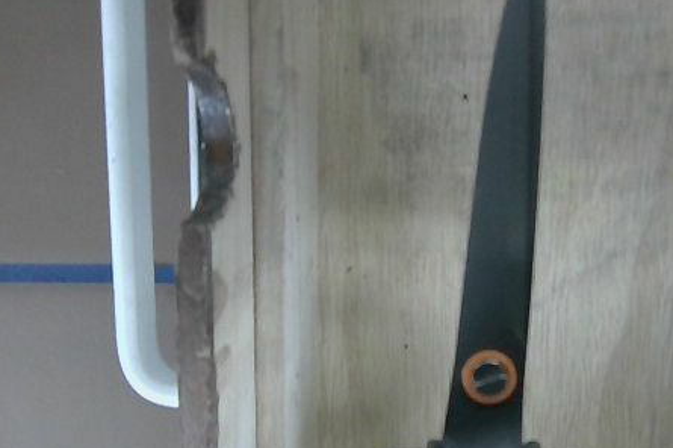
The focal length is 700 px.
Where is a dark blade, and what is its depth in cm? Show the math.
Location: (484, 436)
Opposite edges: (473, 206), (533, 210)
Size in the image = √((533 − 473)² + (210 − 206)²) = 60 px
Actual size ≈ 1.2 cm
Depth = focal length × actual size / size in the image = 700 × 1.2 / 60 = 14.0 cm
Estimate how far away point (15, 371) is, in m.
0.372
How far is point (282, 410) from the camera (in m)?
0.220
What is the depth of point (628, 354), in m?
0.237
